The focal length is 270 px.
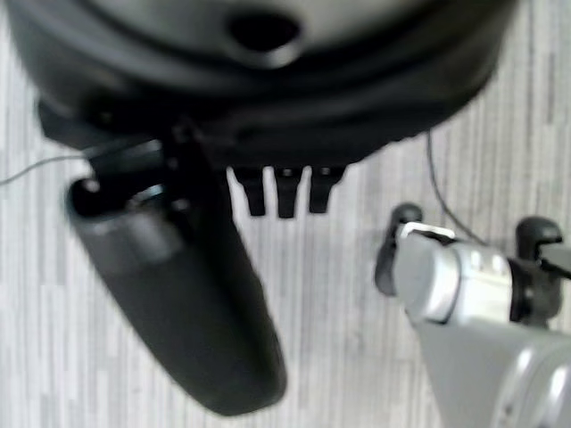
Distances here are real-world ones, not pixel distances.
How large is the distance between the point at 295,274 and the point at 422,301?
0.347 m

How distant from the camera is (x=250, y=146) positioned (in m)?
0.071

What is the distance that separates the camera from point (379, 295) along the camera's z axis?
58.1 cm

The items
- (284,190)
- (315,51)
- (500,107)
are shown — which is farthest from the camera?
(500,107)

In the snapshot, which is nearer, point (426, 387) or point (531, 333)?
point (531, 333)

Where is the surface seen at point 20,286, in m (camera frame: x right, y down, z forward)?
(-0.744, 0.174, 0.767)

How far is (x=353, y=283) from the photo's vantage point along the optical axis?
23.21 inches

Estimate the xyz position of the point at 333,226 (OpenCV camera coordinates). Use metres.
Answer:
(0.108, 0.002, 0.592)

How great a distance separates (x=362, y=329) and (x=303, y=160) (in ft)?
1.920

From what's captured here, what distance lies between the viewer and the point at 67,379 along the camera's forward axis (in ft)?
2.480

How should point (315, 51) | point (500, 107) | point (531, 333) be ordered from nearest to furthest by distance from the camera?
point (315, 51) < point (531, 333) < point (500, 107)

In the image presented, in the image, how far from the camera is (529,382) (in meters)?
0.188

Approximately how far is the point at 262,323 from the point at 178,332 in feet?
0.071

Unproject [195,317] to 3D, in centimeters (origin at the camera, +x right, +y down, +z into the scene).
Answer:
(-2.0, 2.1, 6.0)

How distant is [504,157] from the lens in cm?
55.7

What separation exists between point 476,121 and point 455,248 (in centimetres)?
42.4

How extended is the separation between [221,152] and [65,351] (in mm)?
967

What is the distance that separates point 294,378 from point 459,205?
52.7 centimetres

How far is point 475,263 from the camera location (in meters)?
0.272

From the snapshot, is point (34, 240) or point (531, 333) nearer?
point (531, 333)

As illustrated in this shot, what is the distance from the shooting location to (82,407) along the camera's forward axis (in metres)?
0.753

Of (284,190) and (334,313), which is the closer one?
(284,190)

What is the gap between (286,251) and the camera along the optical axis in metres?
0.613
